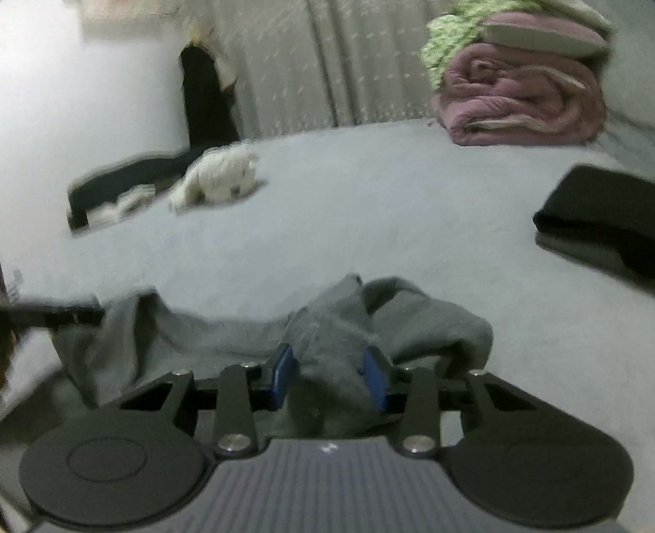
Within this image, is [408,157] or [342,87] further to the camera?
[342,87]

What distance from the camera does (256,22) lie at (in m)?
1.905

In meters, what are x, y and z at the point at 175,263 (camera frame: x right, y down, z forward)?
(-0.231, -0.006, 0.437)

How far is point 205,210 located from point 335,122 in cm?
193.0

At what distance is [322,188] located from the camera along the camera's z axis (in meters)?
0.596

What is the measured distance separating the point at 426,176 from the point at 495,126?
1.175 ft

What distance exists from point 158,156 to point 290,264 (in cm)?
91.1

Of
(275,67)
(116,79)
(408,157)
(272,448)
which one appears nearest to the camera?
(272,448)

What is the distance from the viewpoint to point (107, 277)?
45.3 centimetres

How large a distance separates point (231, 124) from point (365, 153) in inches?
82.65

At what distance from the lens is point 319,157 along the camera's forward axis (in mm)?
874

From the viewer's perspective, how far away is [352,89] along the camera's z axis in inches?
82.24

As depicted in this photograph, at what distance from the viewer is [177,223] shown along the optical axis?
0.618 m

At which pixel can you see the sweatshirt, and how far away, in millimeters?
(431, 329), 139 millimeters

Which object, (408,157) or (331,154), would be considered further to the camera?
(331,154)

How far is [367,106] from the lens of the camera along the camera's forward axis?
6.991 feet

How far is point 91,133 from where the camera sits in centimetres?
149.0

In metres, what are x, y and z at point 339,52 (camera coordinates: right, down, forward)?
(0.089, -1.593, 1.937)
